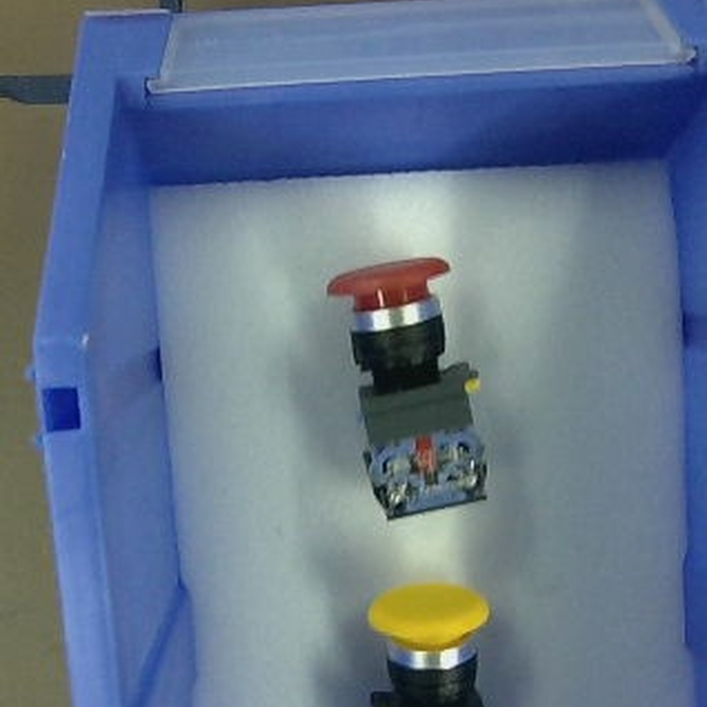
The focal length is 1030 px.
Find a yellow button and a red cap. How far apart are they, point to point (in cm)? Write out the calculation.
Yellow button: pixel (432, 616), depth ≈ 33.8 cm
Red cap: pixel (392, 283), depth ≈ 32.5 cm
Offset across the image ≈ 10.9 cm
Depth offset = 33.8 − 32.5 = 1.3 cm
Straight-line distance = √(offset across the image² + depth offset²) = √(10.9² + 1.3²) = 11.0 cm
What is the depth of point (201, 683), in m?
0.36
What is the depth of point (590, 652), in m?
0.37
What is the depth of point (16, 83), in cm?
36.1
